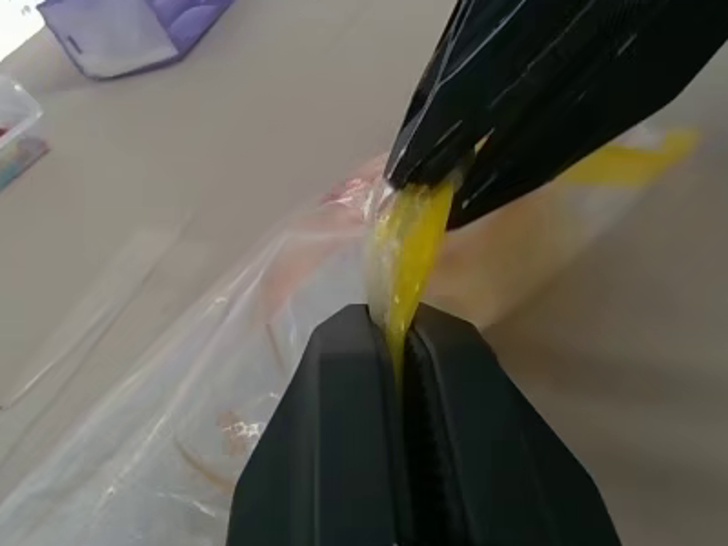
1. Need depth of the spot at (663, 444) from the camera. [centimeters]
16.4 centimeters, roughly.
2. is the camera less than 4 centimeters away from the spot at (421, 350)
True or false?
false
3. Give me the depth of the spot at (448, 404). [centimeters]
It's about 7.1 centimeters away.
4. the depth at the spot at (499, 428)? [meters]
It's 0.069 meters away.
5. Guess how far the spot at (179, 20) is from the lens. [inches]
Approximately 16.8 inches.
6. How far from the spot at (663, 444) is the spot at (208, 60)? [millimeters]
I get 349 millimeters.
